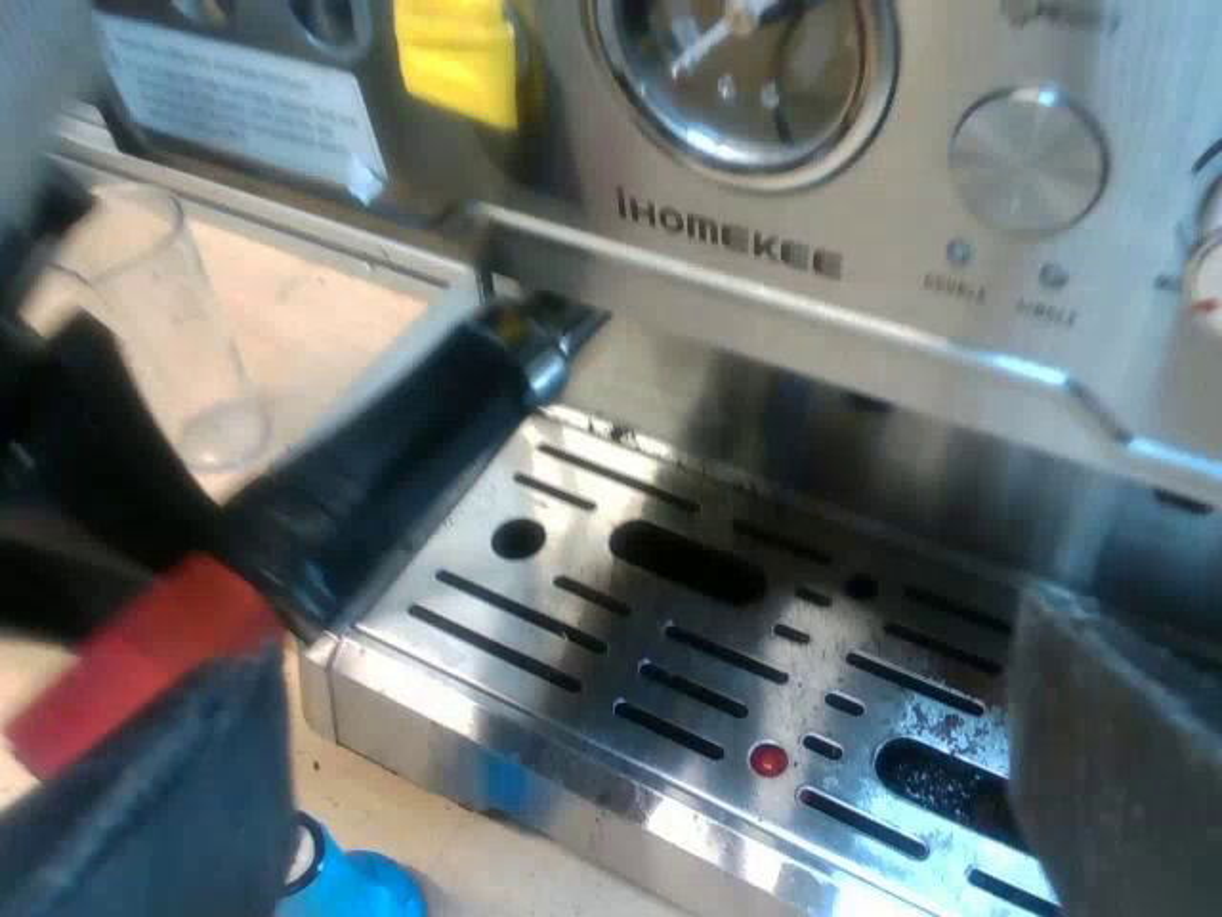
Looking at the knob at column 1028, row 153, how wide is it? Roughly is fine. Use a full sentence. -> The physical width of the knob at column 1028, row 153 comes out to 2 centimeters.
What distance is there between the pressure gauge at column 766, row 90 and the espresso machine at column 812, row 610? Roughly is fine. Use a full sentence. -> The straight-line distance between the pressure gauge at column 766, row 90 and the espresso machine at column 812, row 610 is 23 centimeters.
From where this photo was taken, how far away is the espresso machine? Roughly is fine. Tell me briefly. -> The espresso machine is at a depth of 37 centimeters.
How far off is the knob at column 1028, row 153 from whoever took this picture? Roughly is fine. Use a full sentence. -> The knob at column 1028, row 153 appears at a camera distance of 15 centimeters.
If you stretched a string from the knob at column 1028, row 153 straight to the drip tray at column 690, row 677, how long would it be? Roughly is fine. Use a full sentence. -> The drip tray at column 690, row 677 lies at a distance from the knob at column 1028, row 153 of about 23 centimeters.
